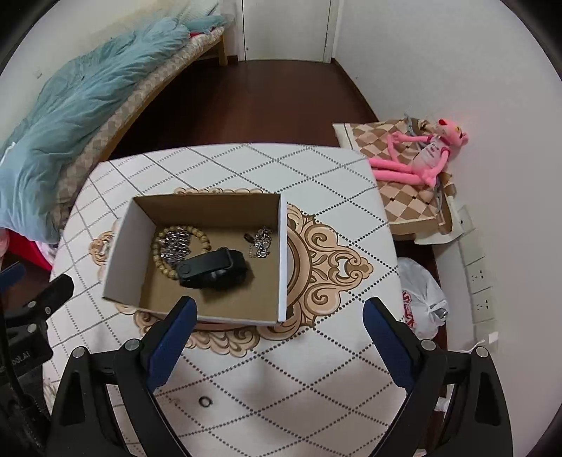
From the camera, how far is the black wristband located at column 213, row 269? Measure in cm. Around 19 cm.
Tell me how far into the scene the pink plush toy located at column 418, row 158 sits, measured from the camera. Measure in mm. Somewhere near 565 mm.
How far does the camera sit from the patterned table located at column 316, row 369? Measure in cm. About 20 cm from the camera.
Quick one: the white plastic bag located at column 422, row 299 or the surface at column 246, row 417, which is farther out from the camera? Farther: the white plastic bag located at column 422, row 299
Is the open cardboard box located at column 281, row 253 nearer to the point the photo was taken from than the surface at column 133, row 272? yes
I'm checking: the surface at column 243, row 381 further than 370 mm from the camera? no
